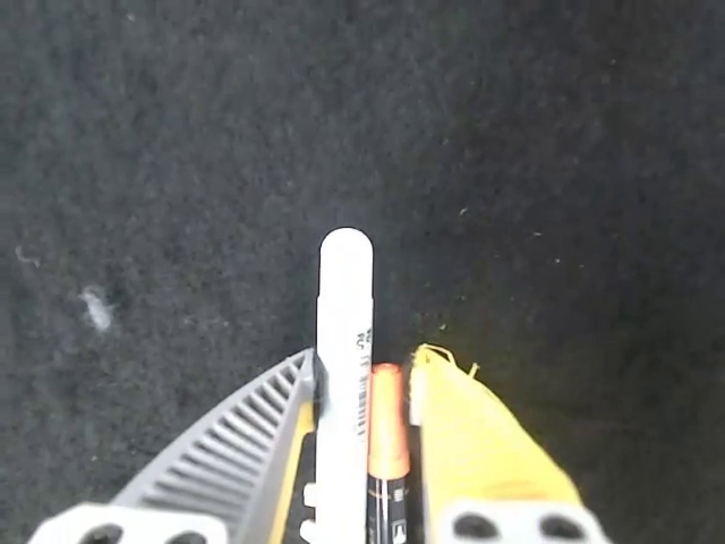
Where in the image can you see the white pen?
(344, 305)

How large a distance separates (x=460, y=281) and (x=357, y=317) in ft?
0.085

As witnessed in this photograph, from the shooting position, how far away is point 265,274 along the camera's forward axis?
118 millimetres

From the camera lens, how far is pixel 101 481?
131 millimetres

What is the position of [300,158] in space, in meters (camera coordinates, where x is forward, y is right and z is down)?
(0.112, -0.011, -0.024)

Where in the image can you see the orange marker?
(386,419)

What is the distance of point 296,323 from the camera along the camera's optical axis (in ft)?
0.397

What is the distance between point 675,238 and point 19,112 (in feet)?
0.481

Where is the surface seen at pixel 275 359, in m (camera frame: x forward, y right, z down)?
(0.123, -0.018, 0.022)

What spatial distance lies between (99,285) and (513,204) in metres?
0.096

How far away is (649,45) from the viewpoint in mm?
107

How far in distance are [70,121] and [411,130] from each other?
0.073 meters

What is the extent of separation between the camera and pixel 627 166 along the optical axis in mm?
113

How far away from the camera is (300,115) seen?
11.0 cm

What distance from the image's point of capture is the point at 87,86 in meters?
0.109

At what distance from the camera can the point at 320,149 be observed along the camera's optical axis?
11.2cm
